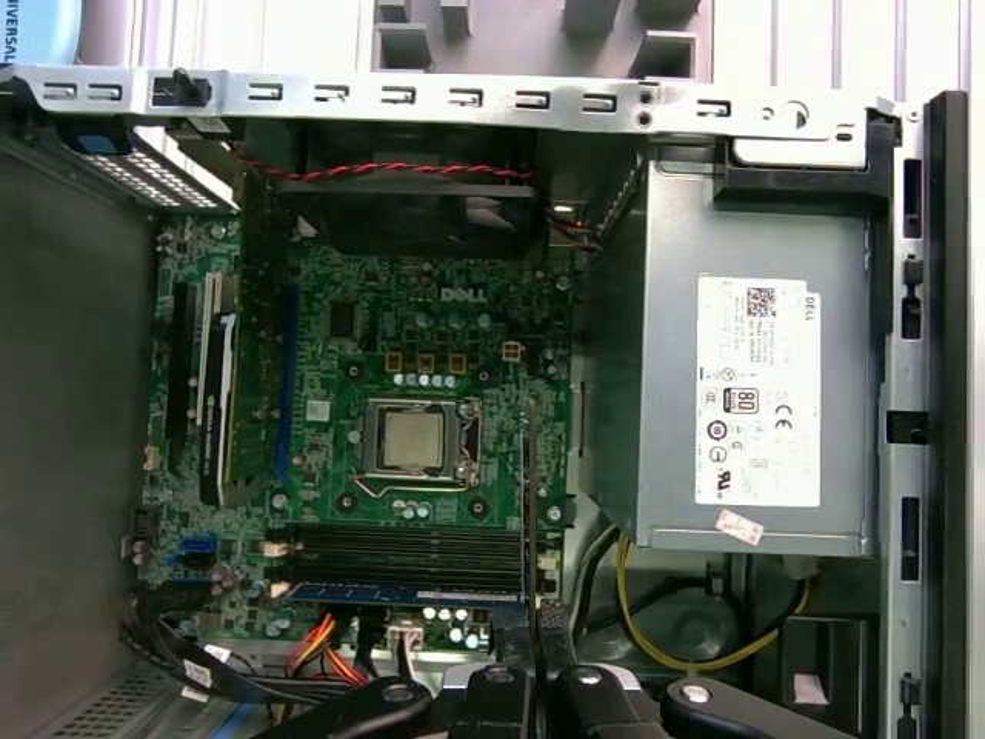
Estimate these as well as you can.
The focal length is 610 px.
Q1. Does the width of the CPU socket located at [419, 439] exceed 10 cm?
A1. No

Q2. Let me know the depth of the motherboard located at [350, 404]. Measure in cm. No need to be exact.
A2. Around 35 cm

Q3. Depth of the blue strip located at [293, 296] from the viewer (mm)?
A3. Around 350 mm

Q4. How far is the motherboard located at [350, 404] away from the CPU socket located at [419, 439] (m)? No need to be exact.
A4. Around 0.05 m

